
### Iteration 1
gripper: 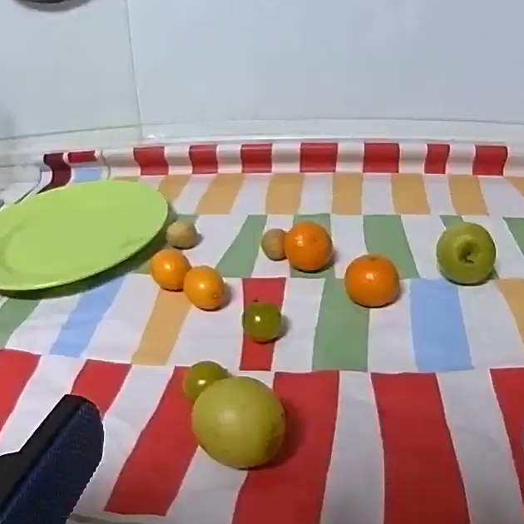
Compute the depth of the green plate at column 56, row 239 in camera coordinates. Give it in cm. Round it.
48 centimetres
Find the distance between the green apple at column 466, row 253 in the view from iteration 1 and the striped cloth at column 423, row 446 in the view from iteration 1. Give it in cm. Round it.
18 centimetres

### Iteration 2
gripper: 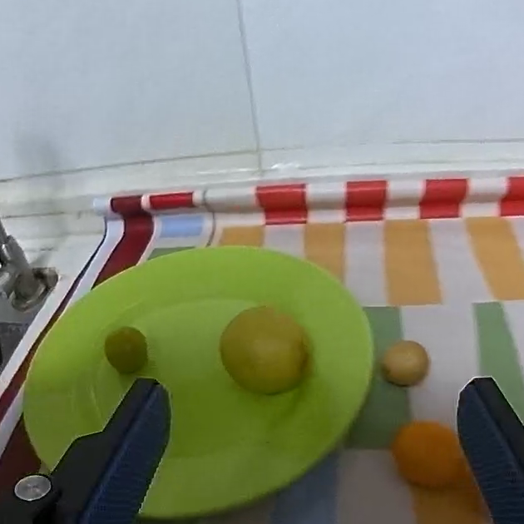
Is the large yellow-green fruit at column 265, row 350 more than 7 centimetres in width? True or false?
false

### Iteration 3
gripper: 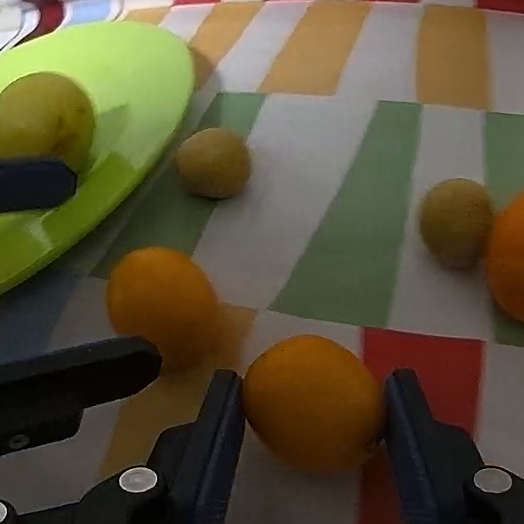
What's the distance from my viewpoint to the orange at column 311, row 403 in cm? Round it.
10 centimetres
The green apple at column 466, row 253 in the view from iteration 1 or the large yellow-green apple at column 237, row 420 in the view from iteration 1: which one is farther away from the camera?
the green apple
